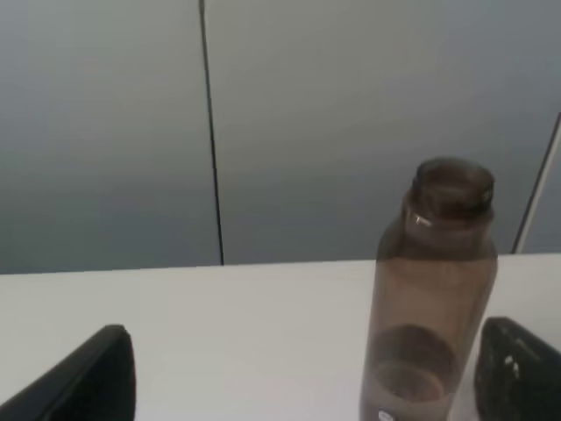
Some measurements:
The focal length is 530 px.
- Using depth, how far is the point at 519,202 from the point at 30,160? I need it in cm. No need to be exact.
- 58 centimeters.
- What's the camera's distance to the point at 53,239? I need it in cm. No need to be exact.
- 67 centimeters.
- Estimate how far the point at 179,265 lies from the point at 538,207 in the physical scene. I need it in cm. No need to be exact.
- 46 centimeters.
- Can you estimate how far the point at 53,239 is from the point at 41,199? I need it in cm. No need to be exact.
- 6 centimeters.
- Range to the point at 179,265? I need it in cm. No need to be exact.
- 70 centimeters.
